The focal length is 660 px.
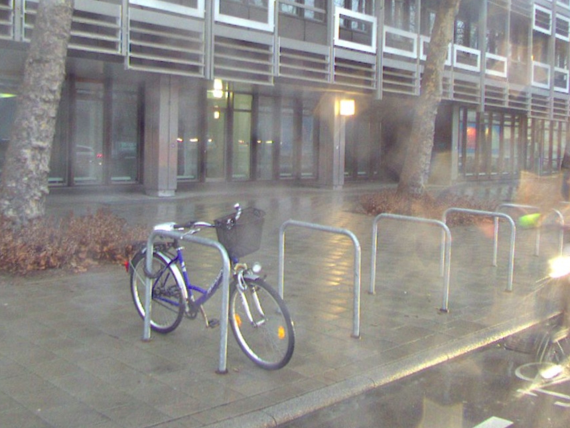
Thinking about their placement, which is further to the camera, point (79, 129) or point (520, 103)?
point (520, 103)

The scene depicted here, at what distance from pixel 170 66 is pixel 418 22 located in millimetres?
11283

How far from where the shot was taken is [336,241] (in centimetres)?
1068

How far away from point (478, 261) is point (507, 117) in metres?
23.8

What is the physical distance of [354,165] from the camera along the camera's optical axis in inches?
1106

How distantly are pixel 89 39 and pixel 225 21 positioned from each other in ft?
14.2

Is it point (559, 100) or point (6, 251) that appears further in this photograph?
point (559, 100)

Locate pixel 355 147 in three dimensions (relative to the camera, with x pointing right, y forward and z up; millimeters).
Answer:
(2890, 27983, 2712)

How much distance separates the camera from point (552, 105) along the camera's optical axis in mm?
32611

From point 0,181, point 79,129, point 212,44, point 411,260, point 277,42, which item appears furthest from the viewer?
point 79,129

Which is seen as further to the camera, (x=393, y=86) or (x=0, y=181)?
(x=393, y=86)

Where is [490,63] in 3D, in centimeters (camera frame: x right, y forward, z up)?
(818, 2713, 584)

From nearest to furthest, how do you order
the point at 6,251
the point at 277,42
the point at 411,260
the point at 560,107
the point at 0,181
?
the point at 6,251 → the point at 0,181 → the point at 411,260 → the point at 277,42 → the point at 560,107

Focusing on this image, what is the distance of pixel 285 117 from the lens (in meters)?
28.7

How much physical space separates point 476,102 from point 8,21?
72.0ft

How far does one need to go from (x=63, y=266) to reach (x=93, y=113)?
40.2 feet

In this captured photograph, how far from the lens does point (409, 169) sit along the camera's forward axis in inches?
623

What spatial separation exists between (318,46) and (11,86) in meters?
12.1

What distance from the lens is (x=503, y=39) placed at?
3267 centimetres

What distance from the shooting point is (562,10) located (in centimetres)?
3250

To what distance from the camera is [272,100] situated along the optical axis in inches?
957

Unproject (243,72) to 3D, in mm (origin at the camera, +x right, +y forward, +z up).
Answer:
(-1148, 18067, 3772)

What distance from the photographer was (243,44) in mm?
16609
